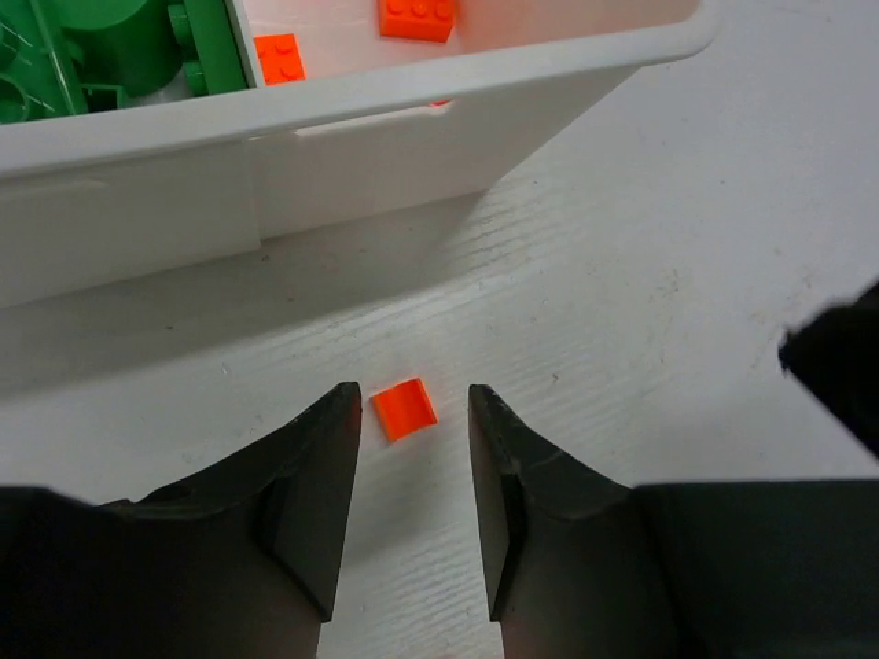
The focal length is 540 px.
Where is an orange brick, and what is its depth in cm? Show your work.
Pixel: (407, 19)
Endpoints: (381, 21), (453, 21)
Apparent span = 453 - 381 = 72 px
Actual span ≈ 2.5 cm
Distance from the camera = focal length × actual span / apparent span = 540 × 2.5 / 72 = 18.8 cm
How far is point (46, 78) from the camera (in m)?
0.121
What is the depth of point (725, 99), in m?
0.220
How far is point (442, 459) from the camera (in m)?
0.177
